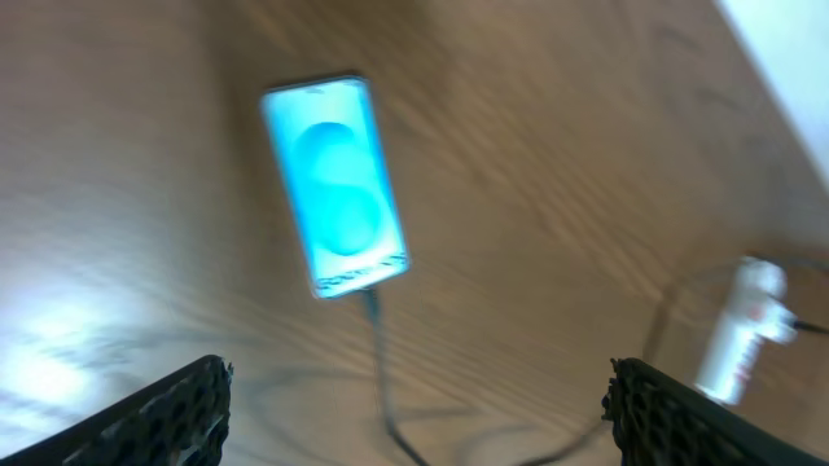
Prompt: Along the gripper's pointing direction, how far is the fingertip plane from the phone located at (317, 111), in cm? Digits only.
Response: 21.3

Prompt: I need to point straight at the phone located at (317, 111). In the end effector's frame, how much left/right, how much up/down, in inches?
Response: left: 2.6 and up: 0.9

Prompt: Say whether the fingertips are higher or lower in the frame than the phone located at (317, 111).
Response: lower

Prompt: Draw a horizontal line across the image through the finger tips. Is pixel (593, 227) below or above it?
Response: above

